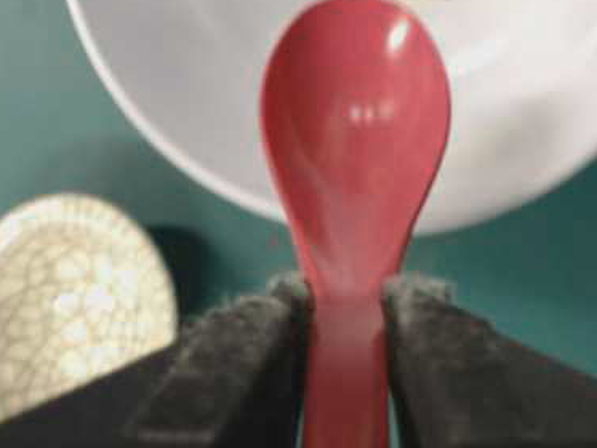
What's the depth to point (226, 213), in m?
0.31 m
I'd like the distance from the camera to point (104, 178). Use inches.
12 in
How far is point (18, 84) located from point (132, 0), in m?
0.08 m
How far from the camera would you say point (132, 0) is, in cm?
26 cm
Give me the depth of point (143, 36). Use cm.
25 cm
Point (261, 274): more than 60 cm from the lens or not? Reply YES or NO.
NO
